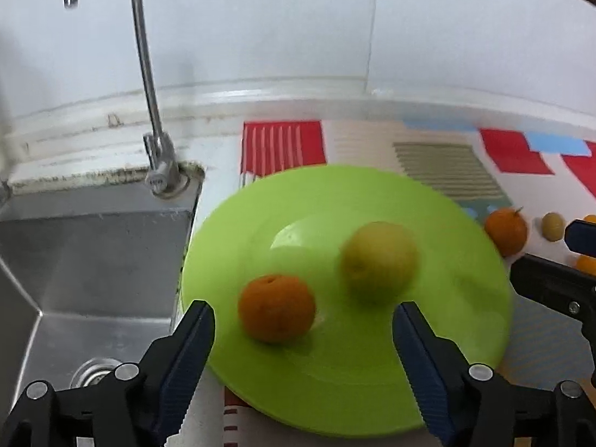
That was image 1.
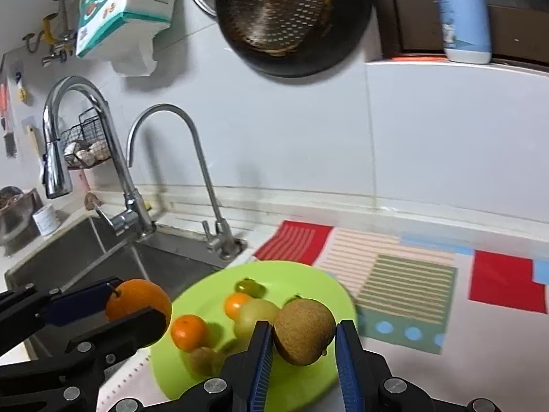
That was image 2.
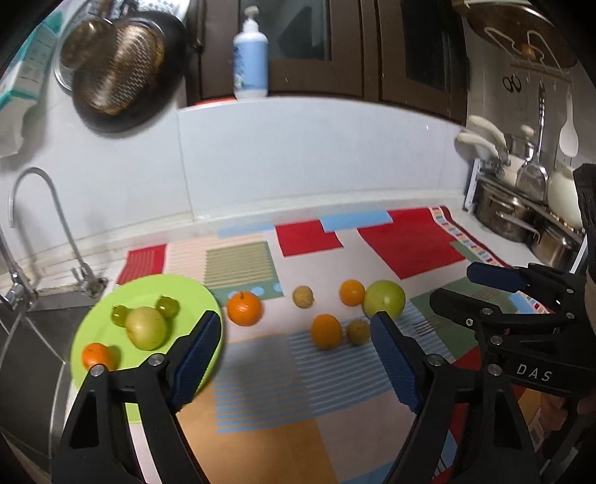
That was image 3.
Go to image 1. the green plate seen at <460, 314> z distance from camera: 193 millimeters
